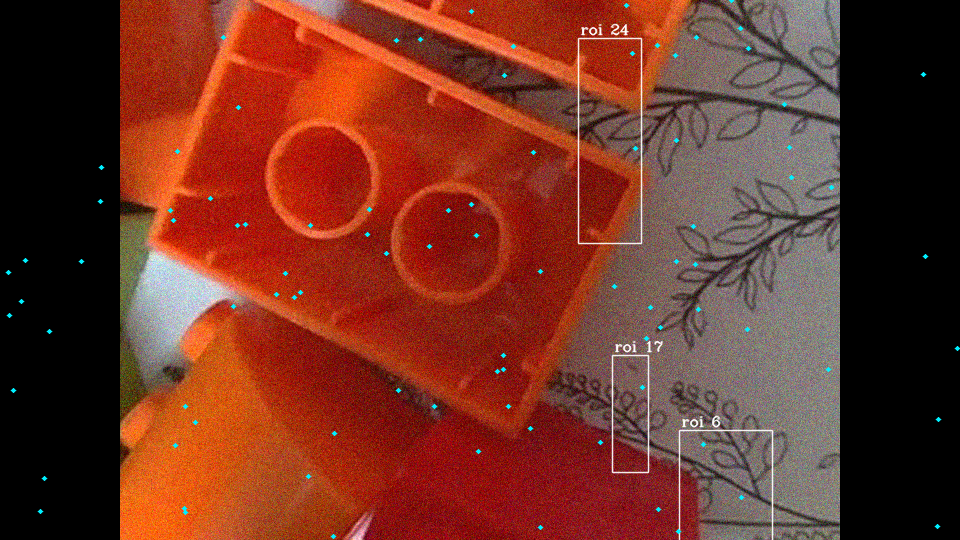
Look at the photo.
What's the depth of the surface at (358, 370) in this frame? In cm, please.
11.2 cm
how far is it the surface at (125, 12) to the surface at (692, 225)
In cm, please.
7.2 cm
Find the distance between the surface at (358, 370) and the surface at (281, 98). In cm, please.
3.5 cm
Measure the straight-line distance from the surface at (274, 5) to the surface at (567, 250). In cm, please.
4.3 cm
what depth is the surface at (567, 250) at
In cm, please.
10.2 cm
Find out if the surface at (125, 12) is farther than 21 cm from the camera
nope
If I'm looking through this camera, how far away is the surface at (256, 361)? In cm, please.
10.1 cm
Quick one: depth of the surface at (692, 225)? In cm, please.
10.9 cm
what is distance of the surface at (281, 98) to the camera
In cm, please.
10.8 cm
